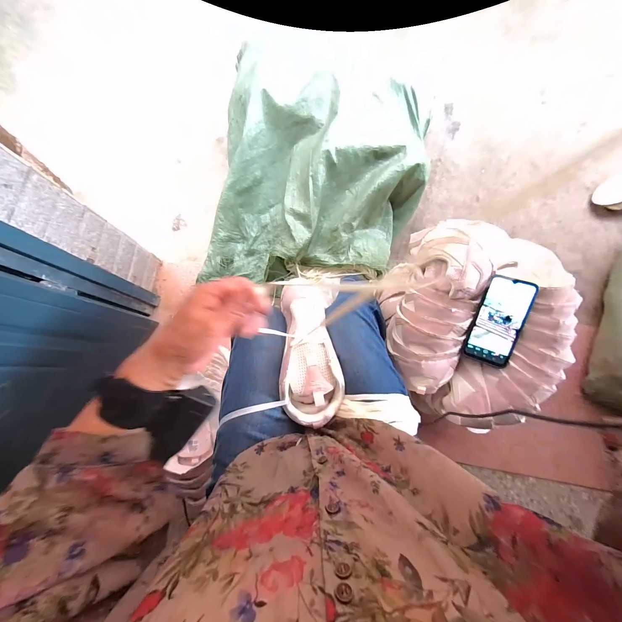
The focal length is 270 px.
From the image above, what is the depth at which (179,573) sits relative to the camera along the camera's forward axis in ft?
0.615

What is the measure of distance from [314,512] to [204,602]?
0.119m

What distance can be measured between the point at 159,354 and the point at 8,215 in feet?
1.842

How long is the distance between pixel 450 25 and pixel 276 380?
2.008 meters

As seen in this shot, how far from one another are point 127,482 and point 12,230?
58.0 cm

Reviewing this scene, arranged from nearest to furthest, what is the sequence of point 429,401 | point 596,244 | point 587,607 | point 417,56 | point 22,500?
point 587,607 → point 22,500 → point 429,401 → point 596,244 → point 417,56

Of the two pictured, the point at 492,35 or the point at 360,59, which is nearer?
the point at 360,59

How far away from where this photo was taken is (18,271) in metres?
0.530

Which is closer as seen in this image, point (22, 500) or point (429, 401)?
point (22, 500)

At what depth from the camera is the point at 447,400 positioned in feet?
1.850

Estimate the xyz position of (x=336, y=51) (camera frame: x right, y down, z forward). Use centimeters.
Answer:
(10.4, -103.8, 108.0)

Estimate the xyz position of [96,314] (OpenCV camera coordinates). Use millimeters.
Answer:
(-534, 10, 670)

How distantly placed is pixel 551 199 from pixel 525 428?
2.998 feet

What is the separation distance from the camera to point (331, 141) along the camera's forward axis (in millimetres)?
801

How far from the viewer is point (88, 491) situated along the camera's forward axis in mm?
214

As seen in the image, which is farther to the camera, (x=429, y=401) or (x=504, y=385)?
(x=429, y=401)

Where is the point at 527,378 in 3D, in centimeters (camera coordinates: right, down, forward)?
(40.2, 12.5, 50.1)

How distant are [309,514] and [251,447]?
0.548 ft

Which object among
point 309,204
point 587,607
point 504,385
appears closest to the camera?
point 587,607

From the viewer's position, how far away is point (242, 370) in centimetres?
45.1

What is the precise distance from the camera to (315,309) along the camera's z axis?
0.477 m

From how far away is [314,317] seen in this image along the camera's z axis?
474 mm

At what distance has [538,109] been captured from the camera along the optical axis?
3.976 feet
